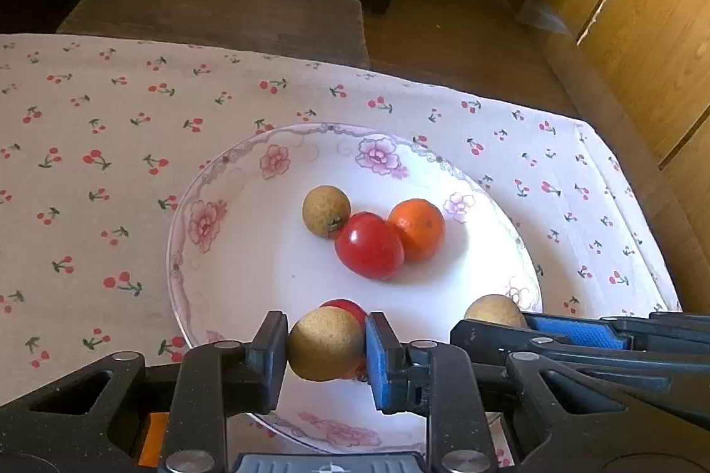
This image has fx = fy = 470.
Operator: How far is it from the red tomato located at column 368, row 243 over to the small rough-skinned fruit located at column 326, row 339? Give it in inches. No need to be exact. Write numbers in words.
Robot: Four inches.
Operator: Need the farther of the small rough-skinned fruit located at column 326, row 339 and the red tomato located at column 368, row 243 from the camera.
Robot: The red tomato.
Operator: distance from camera to the little brownish round fruit located at column 326, row 207? Give it in inches. No need to be exact. Write numbers in words.
Robot: Nine inches.
Operator: Test: the red tomato located at column 368, row 243 width greater than 2.1 inches? (yes/no)
Robot: No.
